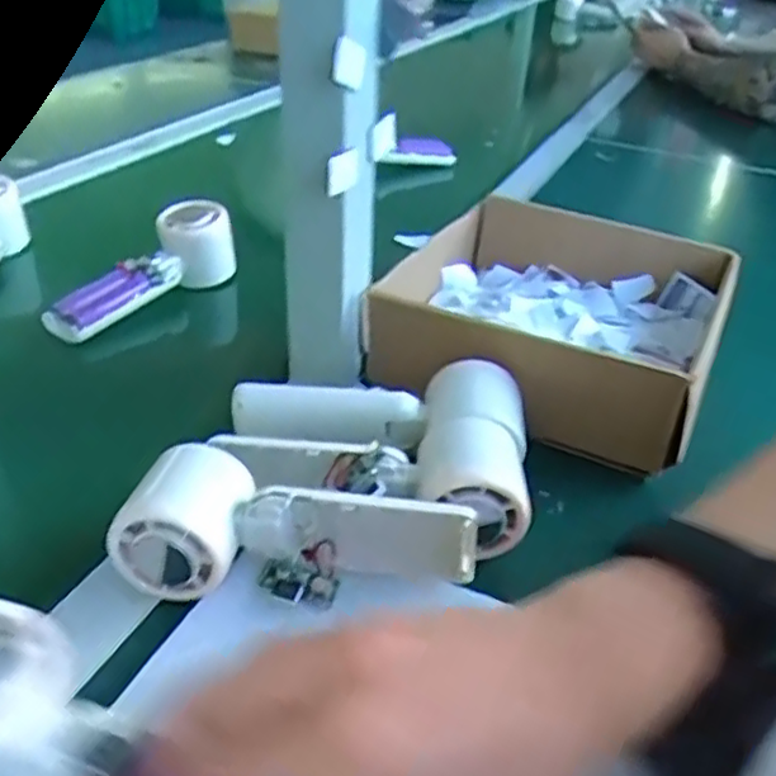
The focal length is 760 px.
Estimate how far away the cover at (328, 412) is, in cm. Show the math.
Edges: (231, 404), (425, 421)
True size: about 11.3 cm
Size in the image = sqrt((425 - 231)^2 + (421 - 404)^2) = 195 px
Depth = focal length * true size / size in the image = 760 * 11.3 / 195 = 44.0 cm
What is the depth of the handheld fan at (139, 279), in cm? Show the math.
Edges: (42, 313), (233, 234)
True size: about 16.4 cm
Size in the image = sqrt((233 - 42)^2 + (313 - 234)^2) = 207 px
Depth = focal length * true size / size in the image = 760 * 16.4 / 207 = 60.2 cm
